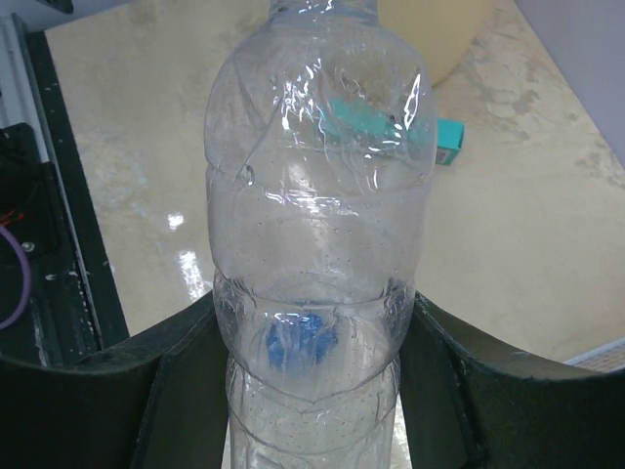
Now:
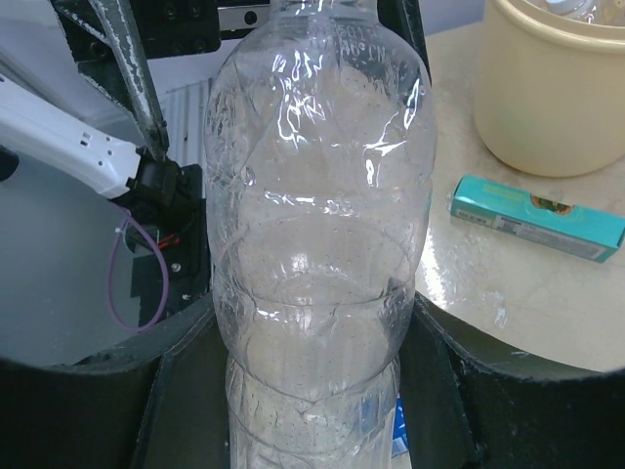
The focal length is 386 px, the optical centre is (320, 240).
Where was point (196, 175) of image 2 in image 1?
[27, 137]
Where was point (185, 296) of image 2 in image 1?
[48, 276]
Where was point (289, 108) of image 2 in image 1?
moved
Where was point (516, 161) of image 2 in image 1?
hidden
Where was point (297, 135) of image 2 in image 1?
moved
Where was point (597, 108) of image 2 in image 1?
[428, 21]
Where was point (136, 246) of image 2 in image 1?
out of view
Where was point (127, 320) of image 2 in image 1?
out of view
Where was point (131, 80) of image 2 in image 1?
out of view
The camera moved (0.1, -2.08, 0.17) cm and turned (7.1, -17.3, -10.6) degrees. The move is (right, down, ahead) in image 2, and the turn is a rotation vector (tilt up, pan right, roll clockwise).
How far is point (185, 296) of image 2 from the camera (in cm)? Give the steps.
Match in image 1: (48, 276)
Lens distortion: small
Without the rotation = (48, 276) rotated by (-7.1, 17.3, 10.6) degrees = (188, 282)
Shift in y = 282 - 296 = -14 px
Pixels from centre = 282 - 240 = 42 px
Depth = (focal length · move down - pixels from centre · move ahead) / shift = (386 · (-2.08) - 42 · 0.17) / (-14) = (-802.88 - 7.14) / (-14) = -810.02 / (-14) = 57.9 cm
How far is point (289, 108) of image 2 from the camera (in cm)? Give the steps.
Match in image 1: it moved, so can't triangulate
Depth by eye ≈ 7.4 cm
